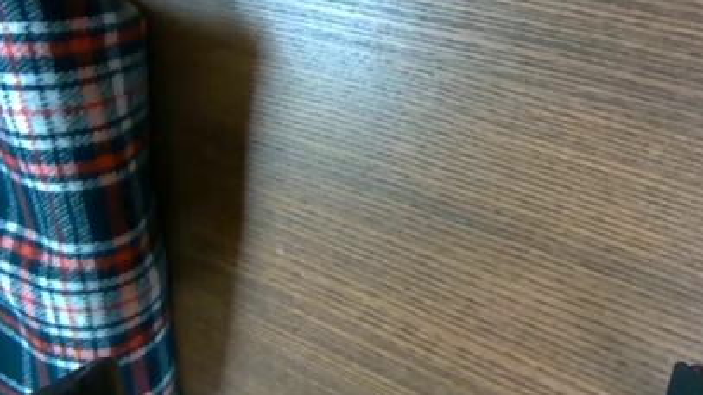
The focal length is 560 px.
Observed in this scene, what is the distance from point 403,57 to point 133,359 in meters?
0.16

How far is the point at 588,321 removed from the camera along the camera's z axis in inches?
6.71

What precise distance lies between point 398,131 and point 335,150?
2.5cm

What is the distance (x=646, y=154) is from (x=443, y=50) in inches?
2.73

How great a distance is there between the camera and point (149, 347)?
233 millimetres

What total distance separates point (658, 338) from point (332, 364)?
0.390 ft

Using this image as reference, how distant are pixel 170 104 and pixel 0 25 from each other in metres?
0.07

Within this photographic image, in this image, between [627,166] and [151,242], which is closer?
[627,166]

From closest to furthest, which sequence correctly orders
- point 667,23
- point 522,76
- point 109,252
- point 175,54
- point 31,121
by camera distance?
1. point 667,23
2. point 522,76
3. point 31,121
4. point 109,252
5. point 175,54

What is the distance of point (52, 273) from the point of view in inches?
8.30

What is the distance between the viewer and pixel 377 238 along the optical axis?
0.20m

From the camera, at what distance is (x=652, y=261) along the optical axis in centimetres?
15.8

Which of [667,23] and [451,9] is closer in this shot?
[667,23]

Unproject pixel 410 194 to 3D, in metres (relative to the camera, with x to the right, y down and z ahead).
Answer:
(0.021, -0.001, 0.191)

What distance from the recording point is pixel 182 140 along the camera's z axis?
23.6 centimetres

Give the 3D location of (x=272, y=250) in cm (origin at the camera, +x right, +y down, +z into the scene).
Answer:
(-3.0, 2.1, 22.5)

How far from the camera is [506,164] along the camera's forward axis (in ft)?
0.57

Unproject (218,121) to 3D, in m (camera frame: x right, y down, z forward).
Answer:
(-0.051, -0.030, 0.225)

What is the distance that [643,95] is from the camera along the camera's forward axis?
0.15 m

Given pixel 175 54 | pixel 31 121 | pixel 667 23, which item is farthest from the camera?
pixel 175 54

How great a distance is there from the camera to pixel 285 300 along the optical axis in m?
0.23

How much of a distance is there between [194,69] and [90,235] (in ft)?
0.24
